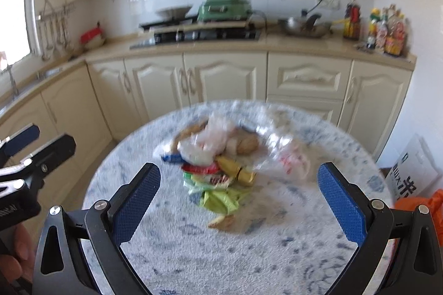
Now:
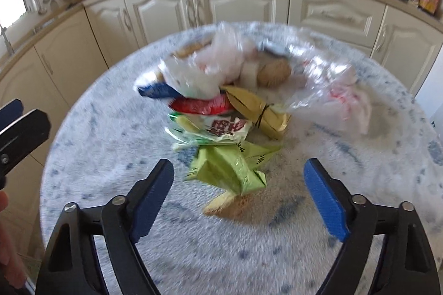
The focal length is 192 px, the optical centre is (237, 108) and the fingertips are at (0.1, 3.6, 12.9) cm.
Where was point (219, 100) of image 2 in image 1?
[212, 165]
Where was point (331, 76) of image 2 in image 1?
[280, 147]
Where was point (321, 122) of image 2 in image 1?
[276, 175]
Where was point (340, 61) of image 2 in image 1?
[287, 135]
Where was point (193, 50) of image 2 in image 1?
[194, 132]
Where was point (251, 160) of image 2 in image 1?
[232, 198]
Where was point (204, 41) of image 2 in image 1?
[200, 122]
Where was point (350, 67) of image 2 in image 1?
[292, 140]
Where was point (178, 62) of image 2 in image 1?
[188, 145]
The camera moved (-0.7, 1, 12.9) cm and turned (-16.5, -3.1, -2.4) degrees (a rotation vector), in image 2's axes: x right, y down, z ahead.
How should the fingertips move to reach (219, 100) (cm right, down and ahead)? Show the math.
Match in image 1: (212, 165)
Lens distortion: small
With the camera's turn undone = (212, 165) rotated by (16.5, 3.1, 2.4) degrees = (222, 107)
Parallax in y = 107 - 100 = 7 px, too small to triangulate
Estimated depth ~ 18.1 cm
Right of the camera = (x - centre x) * depth / focal length = (219 - 237) * 18.1 / 192 = -1.7 cm
Down from the camera = (y - centre y) * depth / focal length = (100 - 108) * 18.1 / 192 = -0.8 cm
From the fingertips = (right, down, depth) - fingertips = (-1.7, -0.8, 18.1) - (0.1, 3.6, 12.9) = (-1.8, -4.4, 5.2) cm
Is that point where the fingertips would close? no
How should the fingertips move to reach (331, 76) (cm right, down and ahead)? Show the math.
Match in image 1: (280, 147)
Lens distortion: too large to triangulate
Estimated depth ~ 17.1 cm
Right of the camera ~ 9.3 cm
Down from the camera ~ -3.2 cm
From the fingertips = (right, down, depth) - fingertips = (9.3, -3.2, 17.1) - (0.1, 3.6, 12.9) = (9.2, -6.8, 4.2) cm
Is that point where the fingertips would close? no
